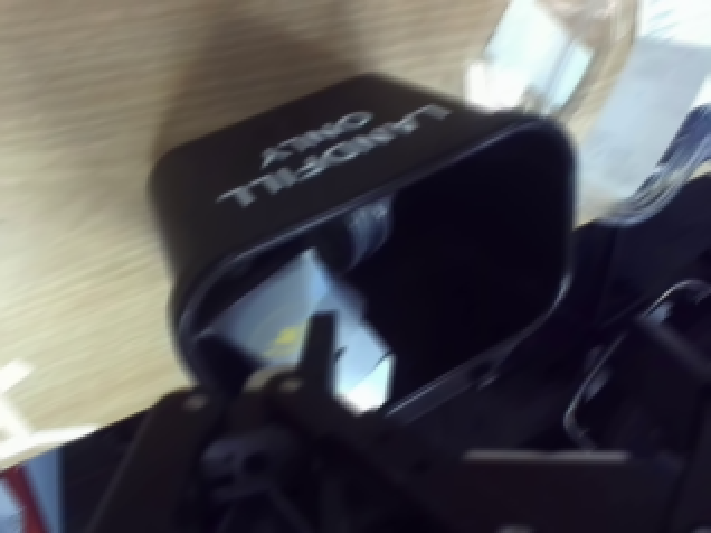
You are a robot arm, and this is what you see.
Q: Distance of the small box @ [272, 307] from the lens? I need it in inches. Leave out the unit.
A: 9.4
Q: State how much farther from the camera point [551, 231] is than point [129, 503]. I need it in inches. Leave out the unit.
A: 7.2
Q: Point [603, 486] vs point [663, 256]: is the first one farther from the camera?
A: no
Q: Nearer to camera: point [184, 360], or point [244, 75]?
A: point [184, 360]
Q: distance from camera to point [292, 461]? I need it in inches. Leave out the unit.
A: 4.5
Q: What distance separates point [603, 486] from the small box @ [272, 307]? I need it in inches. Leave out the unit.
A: 6.8
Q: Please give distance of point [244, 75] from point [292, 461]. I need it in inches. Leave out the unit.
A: 10.3
